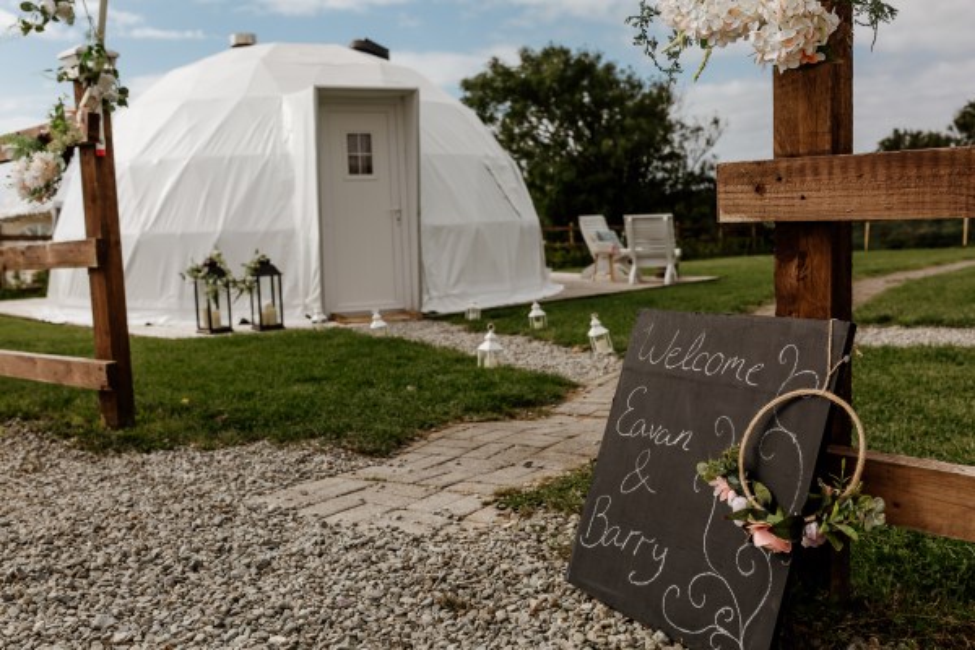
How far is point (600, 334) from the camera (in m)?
7.891
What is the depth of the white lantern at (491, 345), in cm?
737.5
